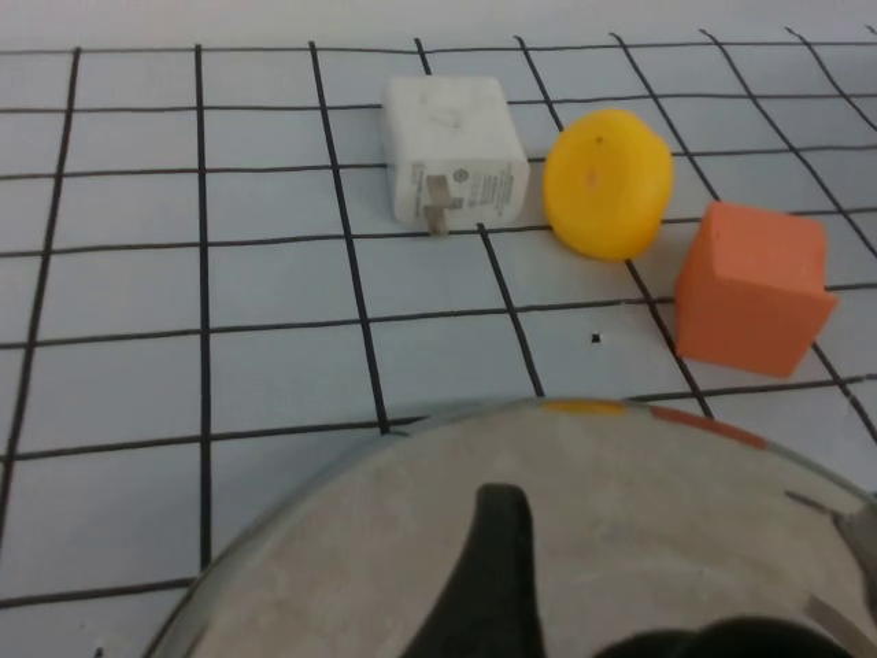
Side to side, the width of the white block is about five centimetres.
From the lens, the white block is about twenty-nine centimetres away.
